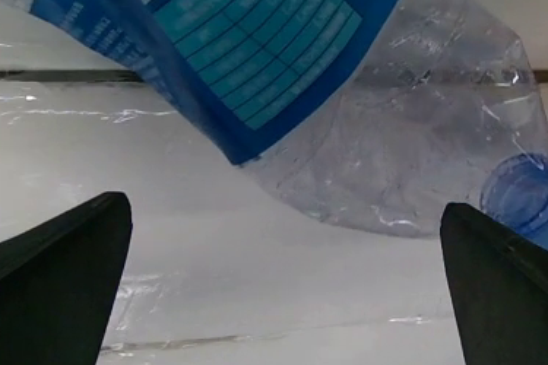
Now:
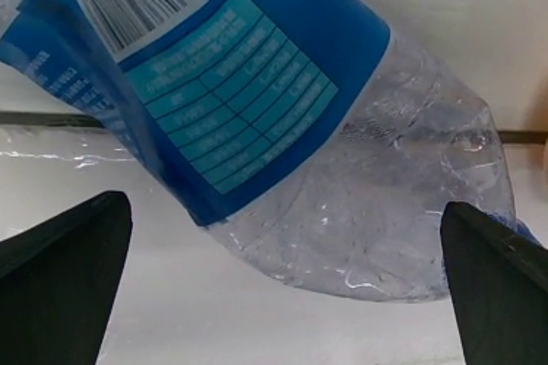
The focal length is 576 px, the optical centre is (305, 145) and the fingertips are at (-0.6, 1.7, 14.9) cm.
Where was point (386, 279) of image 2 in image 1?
[421, 215]
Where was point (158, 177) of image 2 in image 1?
[194, 121]
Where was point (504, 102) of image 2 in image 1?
[541, 41]
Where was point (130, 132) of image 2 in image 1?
[164, 77]
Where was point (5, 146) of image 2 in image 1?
[49, 104]
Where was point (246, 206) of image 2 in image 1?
[277, 142]
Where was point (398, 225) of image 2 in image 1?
[431, 162]
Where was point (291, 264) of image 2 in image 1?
[326, 202]
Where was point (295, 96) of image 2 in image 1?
[320, 26]
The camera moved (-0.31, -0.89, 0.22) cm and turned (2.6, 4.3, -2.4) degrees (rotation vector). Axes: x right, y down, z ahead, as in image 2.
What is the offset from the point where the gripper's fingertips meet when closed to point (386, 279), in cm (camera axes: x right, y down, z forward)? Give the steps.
Match in image 1: (421, 215)
Lens distortion: small
Corrected for the turn = (421, 215) rotated by (-2.6, -4.3, 2.4) degrees = (374, 245)
Shift in y = 245 - 279 = -34 px
Pixels from centre = 245 - 145 = 100 px
Depth = (focal length * move down - pixels from centre * move ahead) / shift = (576 * (-0.89) - 100 * 0.22) / (-34) = (-512.64 - 22) / (-34) = -534.64 / (-34) = 15.7 cm
Right of the camera = (x - centre x) * depth / focal length = (386 - 305) * 15.7 / 576 = 2.2 cm
Down from the camera = (y - centre y) * depth / focal length = (279 - 145) * 15.7 / 576 = 3.7 cm
Offset = (right, down, depth) - fingertips = (2.2, 3.7, 15.7) - (-0.6, 1.7, 14.9) = (2.8, 2.0, 0.8) cm
Would the fingertips close on that exact spot? no
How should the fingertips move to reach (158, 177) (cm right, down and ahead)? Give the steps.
Match in image 1: (194, 121)
Lens distortion: small
Corrected for the turn = (194, 121) rotated by (-2.6, -4.3, 2.4) degrees = (149, 141)
Shift in y = 141 - 177 = -36 px
Pixels from centre = 141 - 145 = -4 px
Depth = (focal length * move down - pixels from centre * move ahead) / shift = (576 * (-0.89) - (-4) * 0.22) / (-36) = (-512.64 - (-0.88)) / (-36) = -511.76 / (-36) = 14.2 cm
Right of the camera = (x - centre x) * depth / focal length = (158 - 305) * 14.2 / 576 = -3.6 cm
Down from the camera = (y - centre y) * depth / focal length = (177 - 145) * 14.2 / 576 = 0.8 cm
Offset = (right, down, depth) - fingertips = (-3.6, 0.8, 14.2) - (-0.6, 1.7, 14.9) = (-3.0, -0.9, -0.7) cm
Would the fingertips close on that exact spot? maybe
